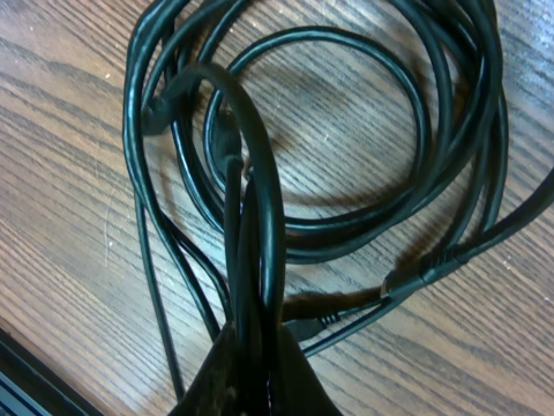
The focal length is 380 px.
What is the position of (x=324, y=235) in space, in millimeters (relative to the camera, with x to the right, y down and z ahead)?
(19, 11, 154)

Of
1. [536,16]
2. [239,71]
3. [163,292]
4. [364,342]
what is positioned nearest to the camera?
[536,16]

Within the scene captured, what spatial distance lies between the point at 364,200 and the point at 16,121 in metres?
0.18

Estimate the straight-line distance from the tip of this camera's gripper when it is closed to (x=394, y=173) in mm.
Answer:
81

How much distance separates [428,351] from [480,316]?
2.7 centimetres

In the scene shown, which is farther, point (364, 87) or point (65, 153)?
point (65, 153)

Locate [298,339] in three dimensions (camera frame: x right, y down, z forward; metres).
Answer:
(0.010, 0.061, 0.174)

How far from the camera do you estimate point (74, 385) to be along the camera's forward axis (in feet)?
0.81

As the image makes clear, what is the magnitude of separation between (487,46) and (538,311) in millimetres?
98

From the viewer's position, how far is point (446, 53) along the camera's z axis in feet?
0.41

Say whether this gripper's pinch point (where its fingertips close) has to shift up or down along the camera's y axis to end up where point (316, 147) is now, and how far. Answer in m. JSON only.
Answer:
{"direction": "up", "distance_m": 0.058}

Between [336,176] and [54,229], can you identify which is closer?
[336,176]

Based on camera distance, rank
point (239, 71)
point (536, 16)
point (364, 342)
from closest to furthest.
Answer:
point (536, 16) < point (239, 71) < point (364, 342)

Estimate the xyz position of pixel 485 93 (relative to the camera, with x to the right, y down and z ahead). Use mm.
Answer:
(66, -36, 119)

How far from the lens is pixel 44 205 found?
0.20 m

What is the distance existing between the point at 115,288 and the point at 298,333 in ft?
0.34

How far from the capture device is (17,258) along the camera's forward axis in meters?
0.22

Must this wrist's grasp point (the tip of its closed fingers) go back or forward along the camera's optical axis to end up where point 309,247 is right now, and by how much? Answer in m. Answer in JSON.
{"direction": "forward", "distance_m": 0.059}

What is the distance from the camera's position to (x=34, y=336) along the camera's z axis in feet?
0.80

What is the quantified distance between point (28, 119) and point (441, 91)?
0.625 feet

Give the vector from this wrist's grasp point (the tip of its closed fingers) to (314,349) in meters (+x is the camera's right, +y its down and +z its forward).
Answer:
(0.020, 0.031, 0.080)

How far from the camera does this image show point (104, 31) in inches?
6.19

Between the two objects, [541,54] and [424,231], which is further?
[424,231]

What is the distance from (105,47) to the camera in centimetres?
16.0

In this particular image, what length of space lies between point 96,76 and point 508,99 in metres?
0.16

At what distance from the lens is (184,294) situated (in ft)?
0.62

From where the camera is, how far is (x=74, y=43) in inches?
6.44
